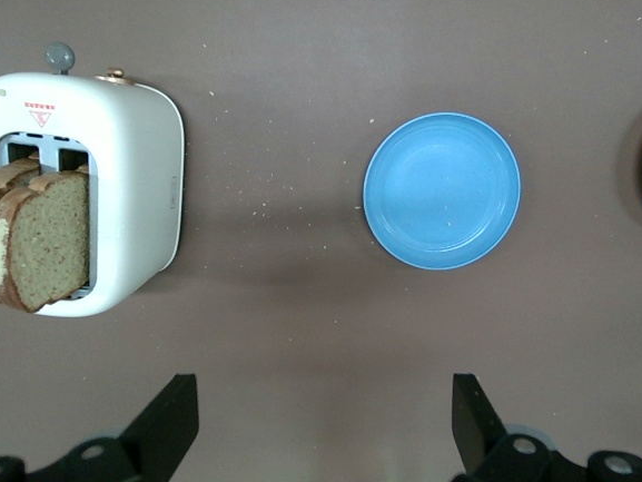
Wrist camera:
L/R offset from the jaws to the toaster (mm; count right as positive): -199
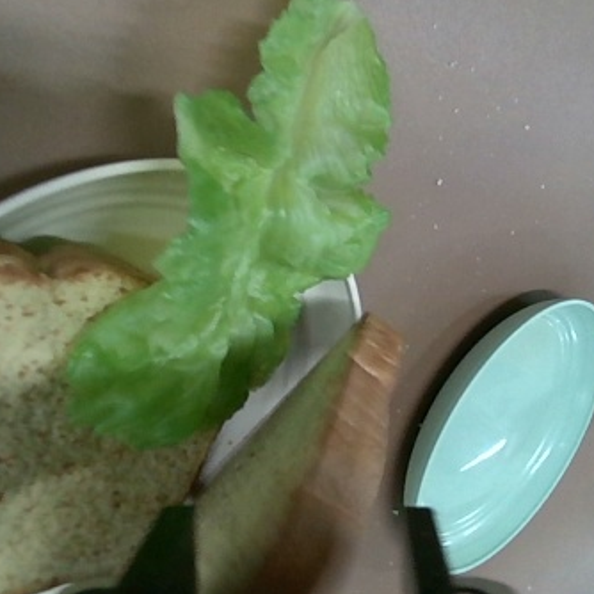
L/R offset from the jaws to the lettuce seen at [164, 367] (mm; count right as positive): -45
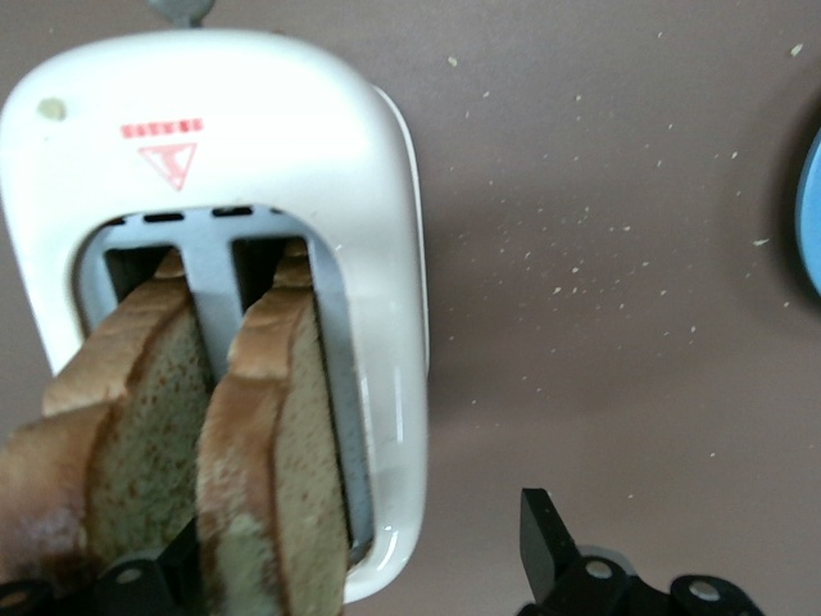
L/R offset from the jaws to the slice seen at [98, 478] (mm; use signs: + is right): -62
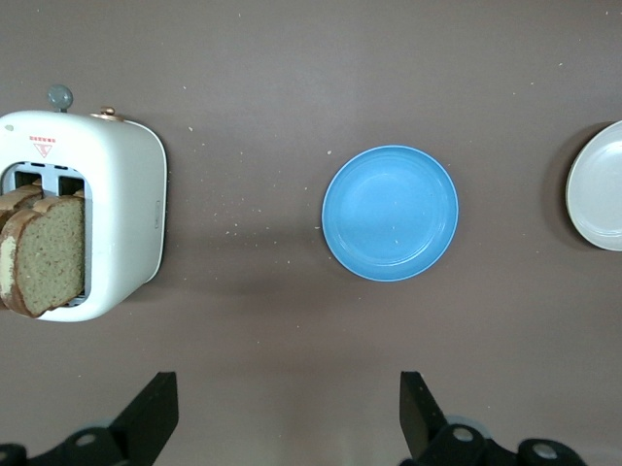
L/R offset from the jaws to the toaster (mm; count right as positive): -202
